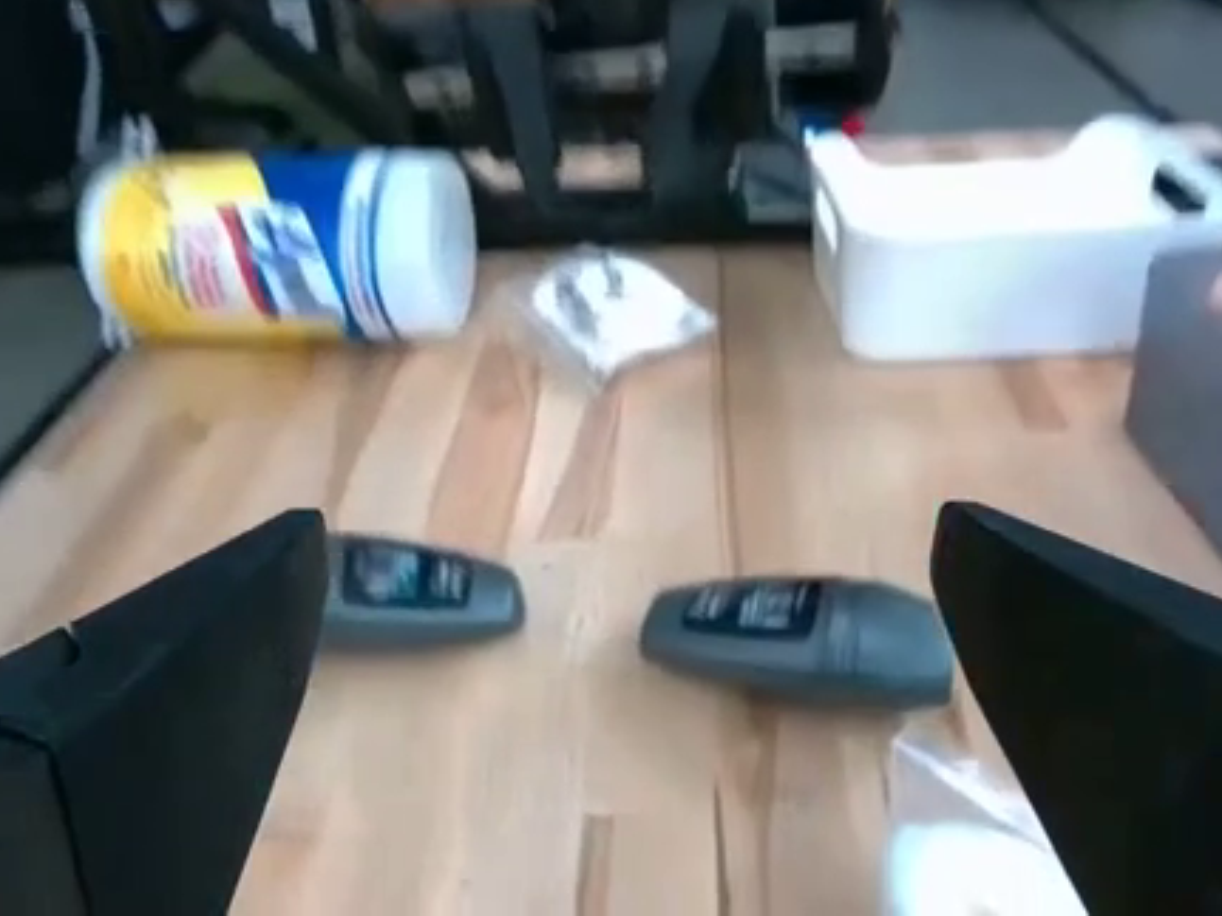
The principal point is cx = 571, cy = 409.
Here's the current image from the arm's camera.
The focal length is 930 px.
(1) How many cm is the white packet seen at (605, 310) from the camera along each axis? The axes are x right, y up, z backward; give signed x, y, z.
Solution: (2.2, 4.8, -50.7)
